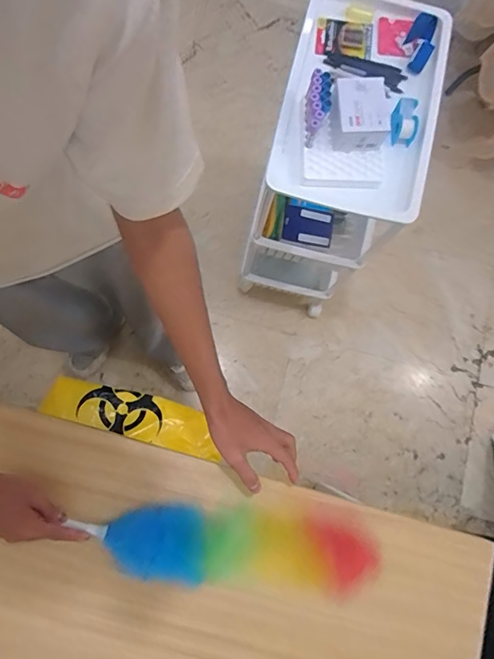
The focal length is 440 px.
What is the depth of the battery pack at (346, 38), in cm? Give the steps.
Edge pixels: (316, 36), (371, 41)
True span: about 10.5 cm
Span in the image = sqrt((371 - 316)^2 + (41 - 36)^2) = 55 px
Depth = focal length * true span / span in the image = 440 * 10.5 / 55 = 84.0 cm
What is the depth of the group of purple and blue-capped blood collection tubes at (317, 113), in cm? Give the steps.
Edge pixels: (317, 68), (310, 147)
True span: about 13.6 cm
Span in the image = sqrt((317 - 310)^2 + (147 - 68)^2) = 79 px
Depth = focal length * true span / span in the image = 440 * 13.6 / 79 = 75.7 cm
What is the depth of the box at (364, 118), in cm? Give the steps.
Edge pixels: (360, 77), (360, 151)
True span: about 12.5 cm
Span in the image = 151 - 77 = 74 px
Depth = focal length * true span / span in the image = 440 * 12.5 / 74 = 74.3 cm
